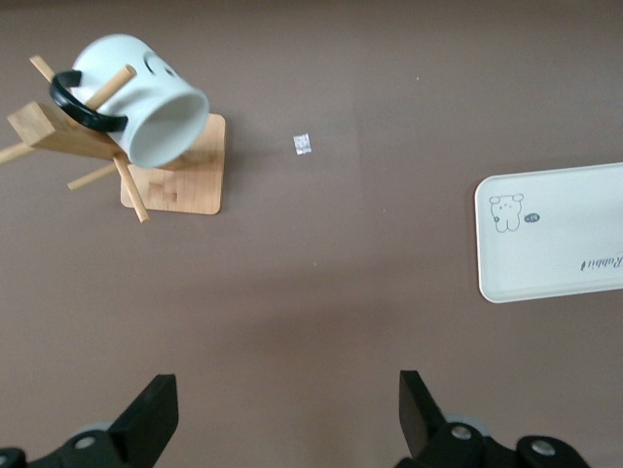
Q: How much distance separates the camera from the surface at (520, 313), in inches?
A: Approx. 26 in.
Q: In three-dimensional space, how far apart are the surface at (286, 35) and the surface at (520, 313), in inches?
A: Approx. 24 in.
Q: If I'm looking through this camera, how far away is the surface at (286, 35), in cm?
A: Approx. 59 cm.
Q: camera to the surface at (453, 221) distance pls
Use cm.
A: Approx. 64 cm.
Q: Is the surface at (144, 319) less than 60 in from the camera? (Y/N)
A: Y.
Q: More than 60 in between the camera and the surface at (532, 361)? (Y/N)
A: N.
